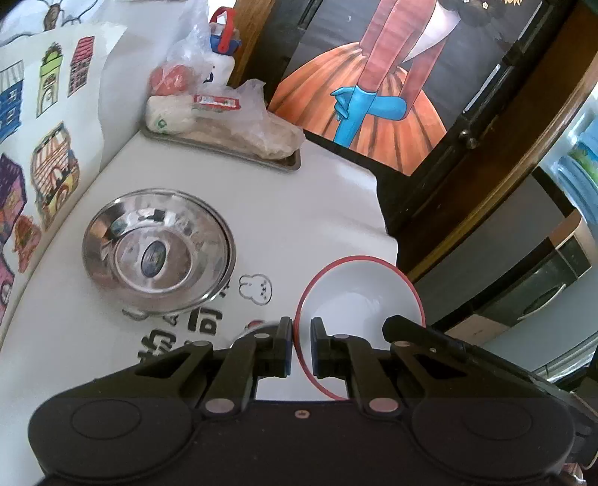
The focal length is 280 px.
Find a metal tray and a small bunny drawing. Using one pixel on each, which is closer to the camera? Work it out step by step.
Metal tray: at (224, 150), depth ~ 43.8 cm
Small bunny drawing: at (255, 288), depth ~ 32.1 cm
Comparison: 32.1 < 43.8
Answer: small bunny drawing
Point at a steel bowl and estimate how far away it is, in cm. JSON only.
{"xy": [158, 250], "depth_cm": 28.2}
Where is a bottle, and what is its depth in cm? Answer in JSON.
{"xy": [221, 59], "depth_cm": 40.5}
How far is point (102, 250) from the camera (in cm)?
23.0
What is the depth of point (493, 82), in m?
0.671
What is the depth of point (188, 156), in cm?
40.7
